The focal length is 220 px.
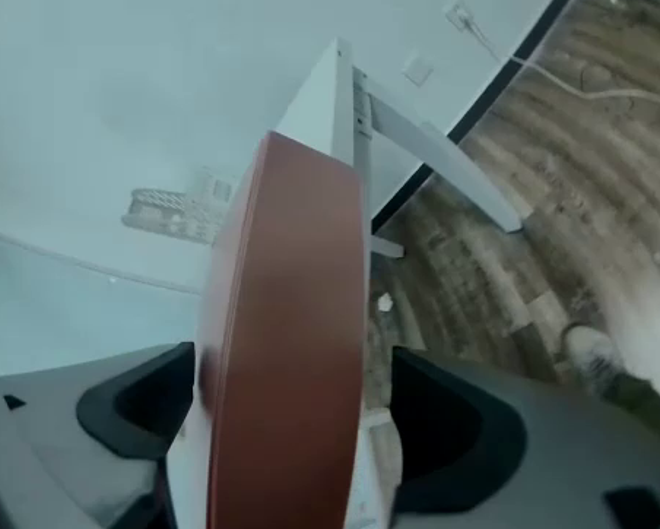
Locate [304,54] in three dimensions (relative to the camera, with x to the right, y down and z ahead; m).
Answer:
(-0.046, -0.570, 0.444)

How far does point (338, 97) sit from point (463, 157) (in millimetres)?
344

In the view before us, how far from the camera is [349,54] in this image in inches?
7.98

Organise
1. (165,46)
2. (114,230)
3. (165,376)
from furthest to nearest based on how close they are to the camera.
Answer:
(114,230)
(165,46)
(165,376)

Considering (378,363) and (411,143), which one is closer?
(411,143)

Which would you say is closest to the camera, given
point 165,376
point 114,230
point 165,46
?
point 165,376

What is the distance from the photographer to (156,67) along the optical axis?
0.35 meters

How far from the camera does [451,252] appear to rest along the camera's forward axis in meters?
0.79

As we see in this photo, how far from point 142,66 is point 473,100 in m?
1.12

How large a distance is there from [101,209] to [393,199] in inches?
54.43

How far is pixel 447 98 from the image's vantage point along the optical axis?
24.30 inches

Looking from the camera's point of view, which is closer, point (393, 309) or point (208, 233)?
point (208, 233)

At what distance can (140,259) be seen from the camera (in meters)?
0.77

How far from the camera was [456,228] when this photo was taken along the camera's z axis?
0.78 m

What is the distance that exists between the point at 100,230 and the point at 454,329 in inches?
60.02

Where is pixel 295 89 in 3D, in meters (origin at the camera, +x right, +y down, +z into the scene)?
(-0.084, -0.513, 0.525)

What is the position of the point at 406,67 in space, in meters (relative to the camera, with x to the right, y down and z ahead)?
(0.264, -0.582, 0.517)

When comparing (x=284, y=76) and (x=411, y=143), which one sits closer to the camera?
(x=411, y=143)

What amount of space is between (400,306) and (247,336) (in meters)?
0.94

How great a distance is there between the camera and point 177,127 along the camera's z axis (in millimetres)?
523

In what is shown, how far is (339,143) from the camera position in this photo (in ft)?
0.53

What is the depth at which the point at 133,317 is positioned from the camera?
26.98 inches

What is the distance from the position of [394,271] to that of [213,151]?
0.88 meters
